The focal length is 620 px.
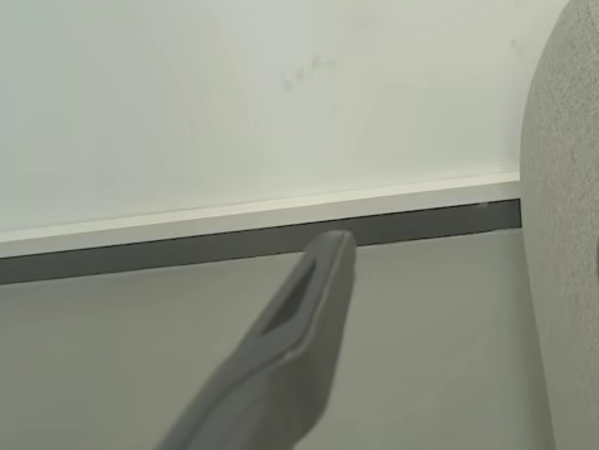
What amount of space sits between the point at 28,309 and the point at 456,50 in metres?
0.536

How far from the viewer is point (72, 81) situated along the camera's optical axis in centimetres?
60.7

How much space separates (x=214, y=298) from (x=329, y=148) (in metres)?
0.207

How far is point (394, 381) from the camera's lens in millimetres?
541

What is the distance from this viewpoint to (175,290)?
0.715 m

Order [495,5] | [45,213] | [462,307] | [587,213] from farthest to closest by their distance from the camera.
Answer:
[45,213] > [462,307] > [495,5] > [587,213]

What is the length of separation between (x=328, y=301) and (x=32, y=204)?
0.672 metres

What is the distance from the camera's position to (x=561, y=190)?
0.840ft

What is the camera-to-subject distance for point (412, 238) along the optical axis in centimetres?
62.8

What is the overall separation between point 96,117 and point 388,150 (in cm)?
26.0

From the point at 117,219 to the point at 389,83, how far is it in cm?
32.6

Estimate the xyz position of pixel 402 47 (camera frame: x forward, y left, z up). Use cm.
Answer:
(51.0, -8.3, 14.8)

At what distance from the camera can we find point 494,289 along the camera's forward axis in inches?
22.59

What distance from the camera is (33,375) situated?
0.687 meters

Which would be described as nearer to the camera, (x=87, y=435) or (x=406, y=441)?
(x=406, y=441)

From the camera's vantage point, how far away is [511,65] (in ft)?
1.625

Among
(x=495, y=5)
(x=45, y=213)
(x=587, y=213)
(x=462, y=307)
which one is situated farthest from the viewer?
(x=45, y=213)

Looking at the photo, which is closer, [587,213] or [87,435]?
[587,213]

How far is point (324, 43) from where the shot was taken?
0.527 meters

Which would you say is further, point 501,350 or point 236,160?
point 236,160

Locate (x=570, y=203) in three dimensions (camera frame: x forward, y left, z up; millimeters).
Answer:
(239, -110, 10)

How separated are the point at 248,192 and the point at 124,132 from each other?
117 mm

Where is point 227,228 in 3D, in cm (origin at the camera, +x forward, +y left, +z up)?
(66.5, 6.6, -0.3)
